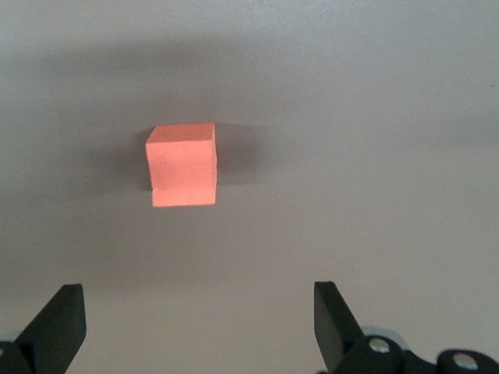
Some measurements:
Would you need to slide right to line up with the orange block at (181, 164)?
No.
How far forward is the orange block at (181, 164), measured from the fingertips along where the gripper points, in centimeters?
19.8 centimeters in the pointing direction.
